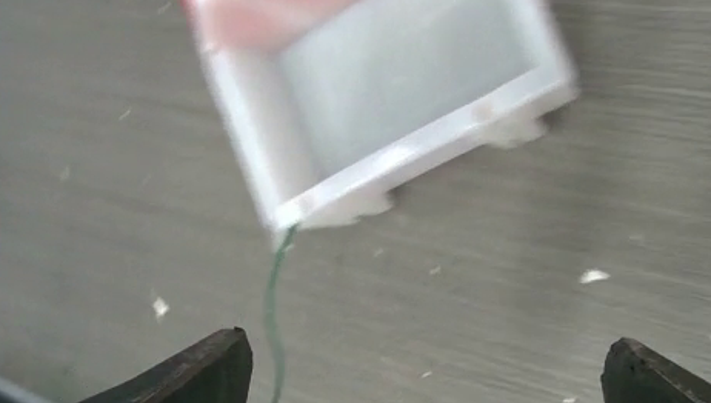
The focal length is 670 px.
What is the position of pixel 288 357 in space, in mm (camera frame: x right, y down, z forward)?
(-39, 94, 400)

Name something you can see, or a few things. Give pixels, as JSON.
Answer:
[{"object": "dark-green strand", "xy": [273, 334]}]

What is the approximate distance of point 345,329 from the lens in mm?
380

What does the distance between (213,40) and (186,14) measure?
8.9 cm

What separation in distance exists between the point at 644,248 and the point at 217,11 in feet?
0.759

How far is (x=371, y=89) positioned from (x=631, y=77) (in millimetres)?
136

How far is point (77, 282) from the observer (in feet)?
1.609

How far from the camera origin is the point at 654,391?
0.107 m

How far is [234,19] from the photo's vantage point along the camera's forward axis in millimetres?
348

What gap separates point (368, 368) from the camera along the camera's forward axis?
372mm

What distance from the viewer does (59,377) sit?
0.502 m

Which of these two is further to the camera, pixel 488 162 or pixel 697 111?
pixel 488 162

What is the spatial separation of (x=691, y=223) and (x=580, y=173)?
56mm

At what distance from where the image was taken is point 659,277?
293 mm

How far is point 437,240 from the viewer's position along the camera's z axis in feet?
1.151

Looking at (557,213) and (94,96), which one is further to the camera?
(94,96)

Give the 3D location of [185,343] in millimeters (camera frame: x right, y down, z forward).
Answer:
(-109, 93, 440)

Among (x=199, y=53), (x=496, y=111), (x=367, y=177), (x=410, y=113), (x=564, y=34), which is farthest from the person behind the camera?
(x=199, y=53)
